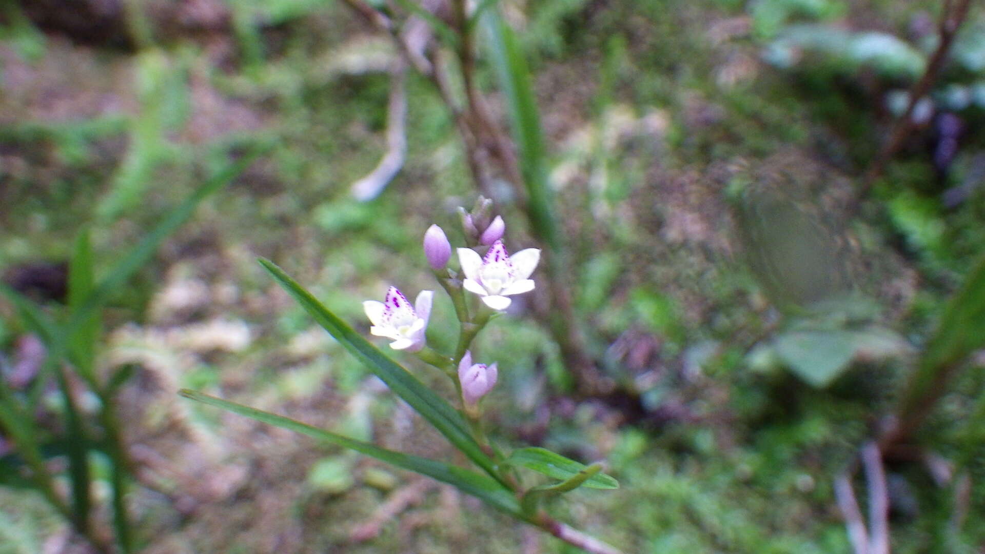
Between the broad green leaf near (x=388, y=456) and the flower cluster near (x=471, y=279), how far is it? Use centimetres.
Close to 2.9 centimetres.
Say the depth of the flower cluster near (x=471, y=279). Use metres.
Around 0.127 metres.
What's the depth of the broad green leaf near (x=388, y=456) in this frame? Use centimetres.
13.1 centimetres, roughly.
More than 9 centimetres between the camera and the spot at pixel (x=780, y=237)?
yes
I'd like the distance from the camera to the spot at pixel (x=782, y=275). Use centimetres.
Maybe 19.1 centimetres.
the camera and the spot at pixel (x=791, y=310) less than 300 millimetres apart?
yes
